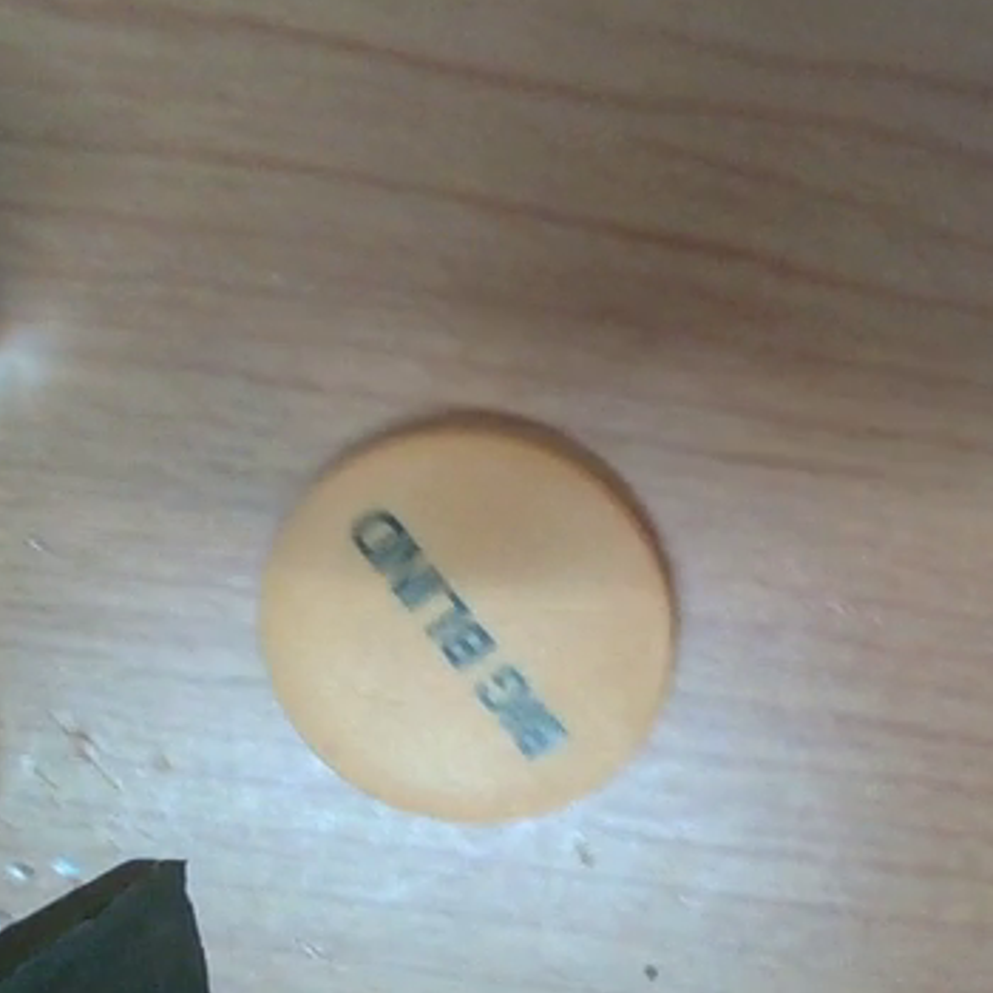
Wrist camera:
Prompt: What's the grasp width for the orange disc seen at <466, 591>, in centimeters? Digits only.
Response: 4.9

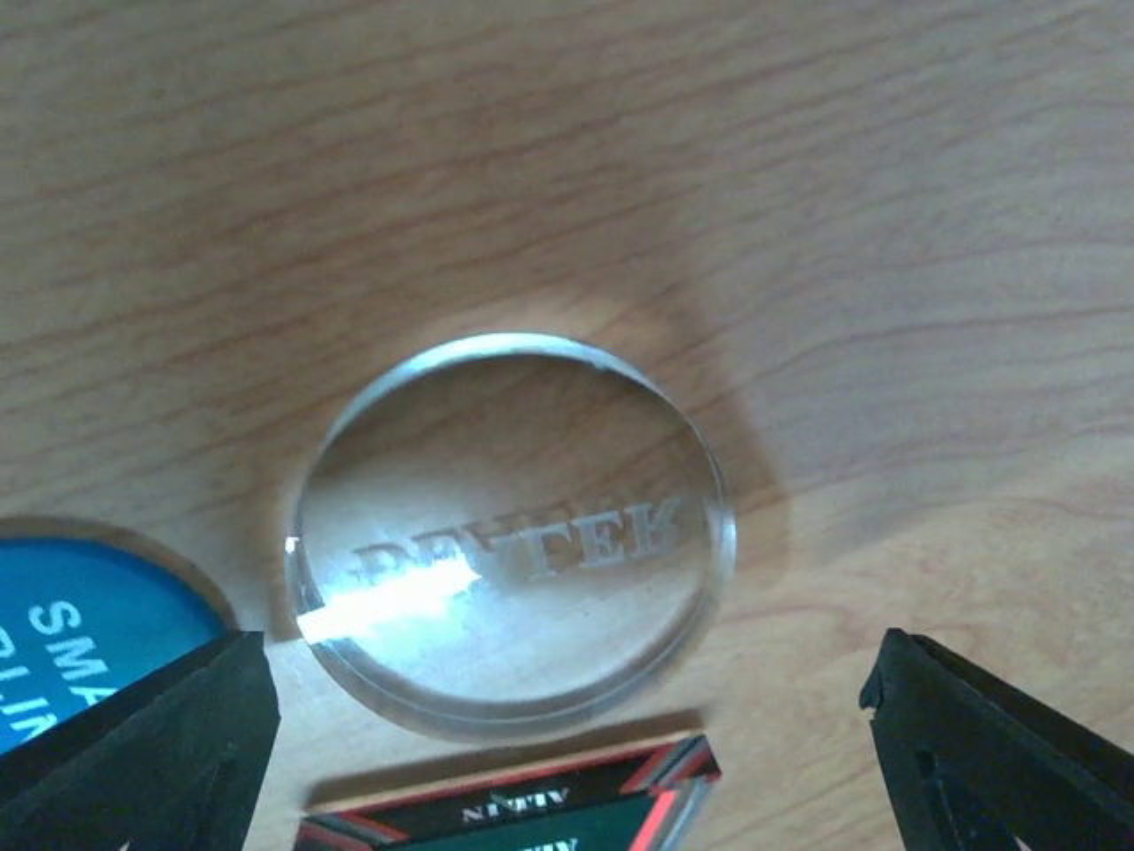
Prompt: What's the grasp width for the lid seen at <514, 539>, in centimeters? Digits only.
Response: 6.5

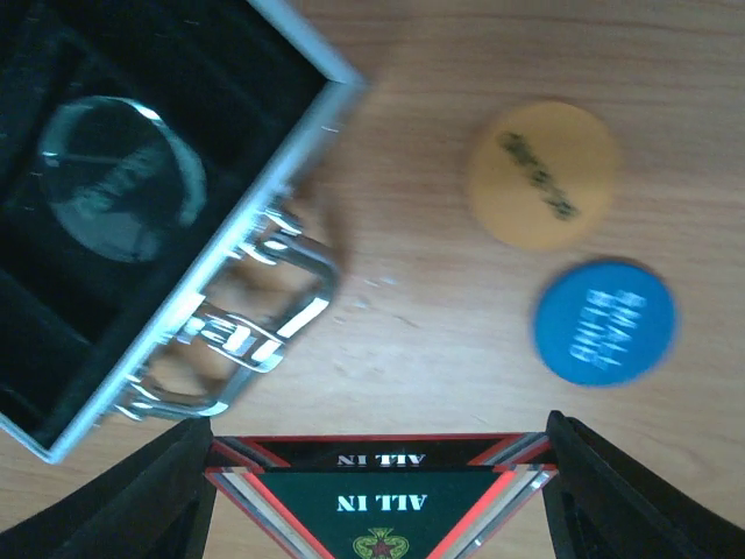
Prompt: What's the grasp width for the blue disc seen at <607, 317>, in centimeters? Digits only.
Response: 4.9

